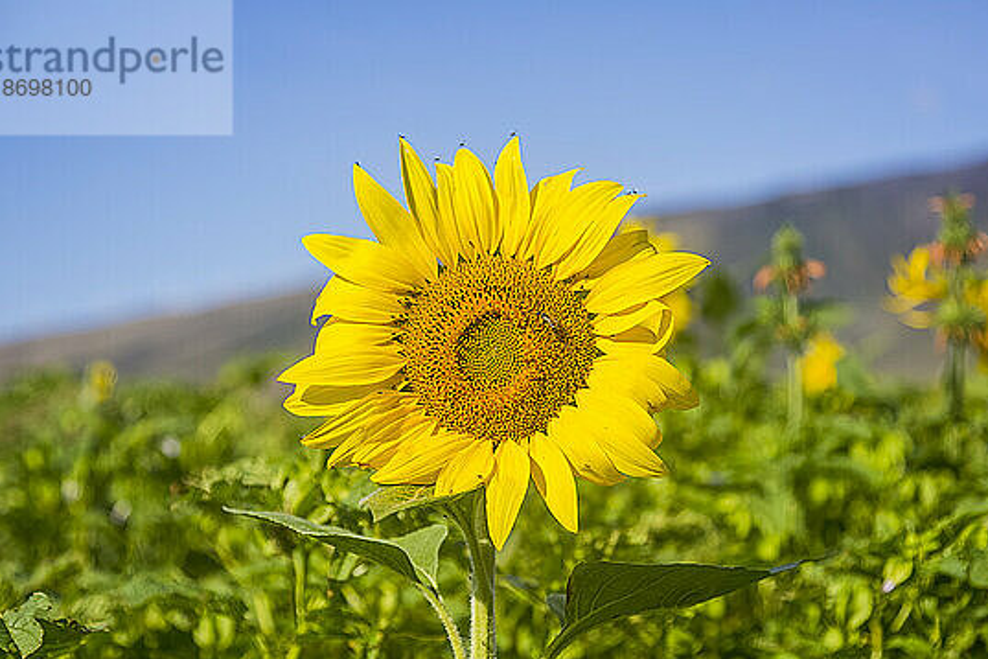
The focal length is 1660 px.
Prompt: In this picture, how far from the camera is the sunflower center disc seen at (497,348)?
Response: about 63.6 centimeters

Prompt: Let me know the depth of the spot at pixel (514,205).
Response: about 63.9 centimeters

Prompt: In three-dimensional space, how far apart are the yellow petal seen at (643,280) and the sunflower leaf seen at (643,591)?
Response: about 11.8 centimeters

Prompt: How far from the camera would you say the sunflower seen at (492,337) is?
Response: about 63.4 centimeters

